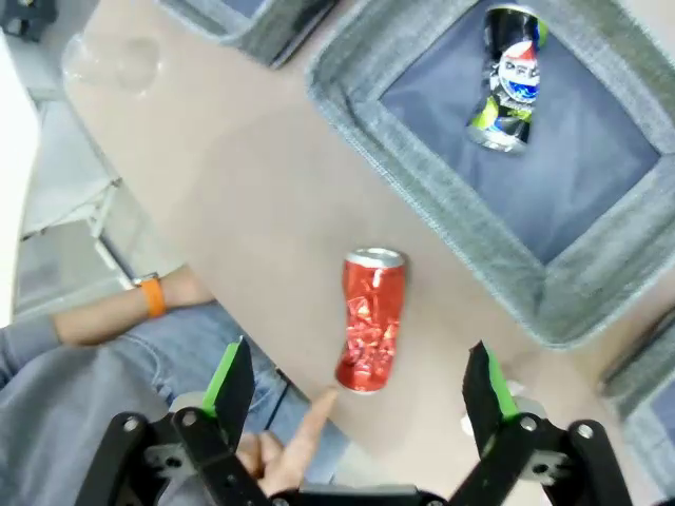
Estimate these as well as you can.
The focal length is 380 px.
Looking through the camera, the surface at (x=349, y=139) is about 26.1 centimeters away.
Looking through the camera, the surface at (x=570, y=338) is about 23.5 centimeters away.
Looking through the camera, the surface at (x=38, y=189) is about 136.2 centimeters away.
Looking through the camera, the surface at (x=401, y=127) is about 31.5 centimeters away.
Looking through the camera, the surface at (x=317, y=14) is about 31.4 centimeters away.
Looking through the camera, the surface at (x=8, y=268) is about 72.3 centimeters away.
